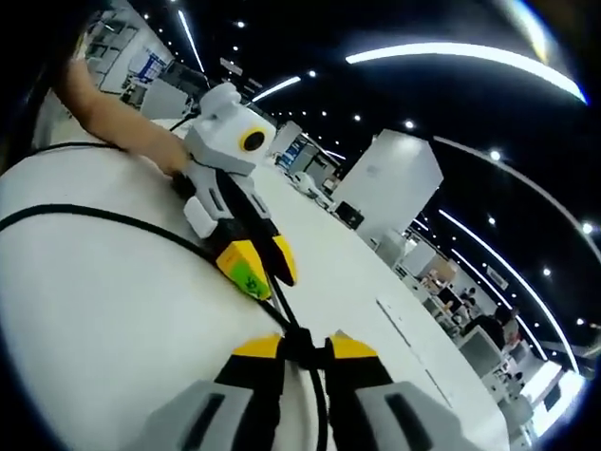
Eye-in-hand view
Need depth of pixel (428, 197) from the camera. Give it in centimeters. 294.4
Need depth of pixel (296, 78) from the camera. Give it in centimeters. 332.5
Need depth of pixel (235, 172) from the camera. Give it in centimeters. 19.7
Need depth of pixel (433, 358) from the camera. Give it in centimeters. 26.9
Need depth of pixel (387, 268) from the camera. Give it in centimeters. 88.6
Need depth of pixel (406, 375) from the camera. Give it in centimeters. 17.3
